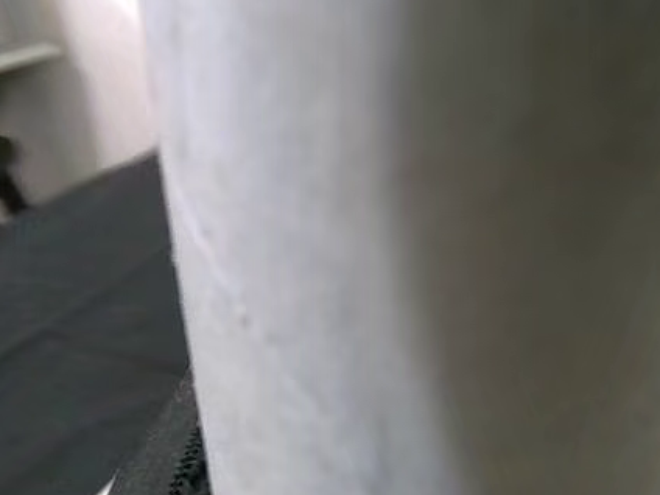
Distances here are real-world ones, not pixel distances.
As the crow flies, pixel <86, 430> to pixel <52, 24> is 72.1 cm.
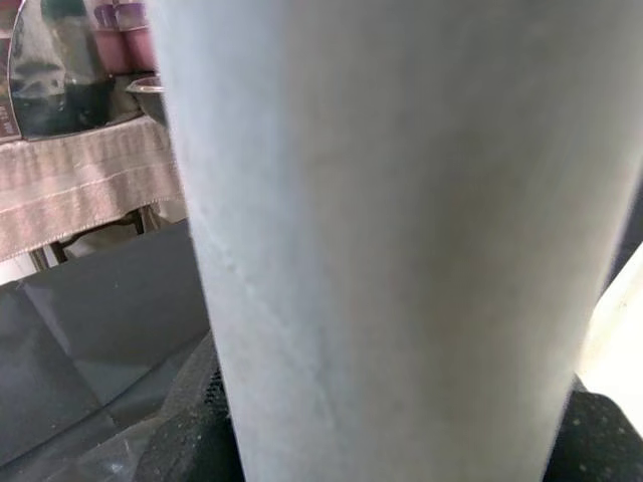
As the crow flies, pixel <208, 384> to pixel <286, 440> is 1.7 cm.
